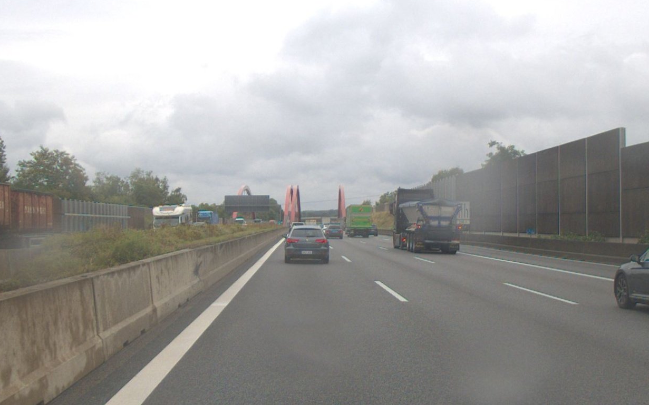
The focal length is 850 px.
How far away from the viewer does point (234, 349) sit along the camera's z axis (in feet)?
34.4

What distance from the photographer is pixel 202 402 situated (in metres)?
7.24

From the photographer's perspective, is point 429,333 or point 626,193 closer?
point 429,333

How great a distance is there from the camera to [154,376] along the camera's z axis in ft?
27.8

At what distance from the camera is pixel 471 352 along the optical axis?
34.2 feet

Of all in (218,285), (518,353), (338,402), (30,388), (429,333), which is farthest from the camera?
(218,285)

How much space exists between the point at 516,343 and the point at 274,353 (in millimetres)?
3302

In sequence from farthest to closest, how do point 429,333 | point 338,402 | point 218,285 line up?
point 218,285, point 429,333, point 338,402

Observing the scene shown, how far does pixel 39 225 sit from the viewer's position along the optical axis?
50.9m

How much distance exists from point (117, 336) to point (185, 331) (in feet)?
6.92

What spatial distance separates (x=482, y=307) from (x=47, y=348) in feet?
33.6

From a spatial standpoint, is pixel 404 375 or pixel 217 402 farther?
pixel 404 375

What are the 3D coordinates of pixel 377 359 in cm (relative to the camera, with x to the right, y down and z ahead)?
(60, 171, 965)

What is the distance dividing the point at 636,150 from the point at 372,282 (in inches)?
910

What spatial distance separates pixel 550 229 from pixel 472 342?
148 ft

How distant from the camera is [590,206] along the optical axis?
47078 millimetres

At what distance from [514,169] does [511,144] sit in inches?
521

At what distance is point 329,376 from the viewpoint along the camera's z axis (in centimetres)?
867

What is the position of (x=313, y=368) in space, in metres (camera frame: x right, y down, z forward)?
(-0.11, 1.70, 9.09)

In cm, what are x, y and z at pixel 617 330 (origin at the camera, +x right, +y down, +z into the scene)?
(440, 184, 1281)

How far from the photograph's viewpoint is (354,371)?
8.95 m

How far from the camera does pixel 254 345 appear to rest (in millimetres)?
10678

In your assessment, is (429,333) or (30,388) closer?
(30,388)
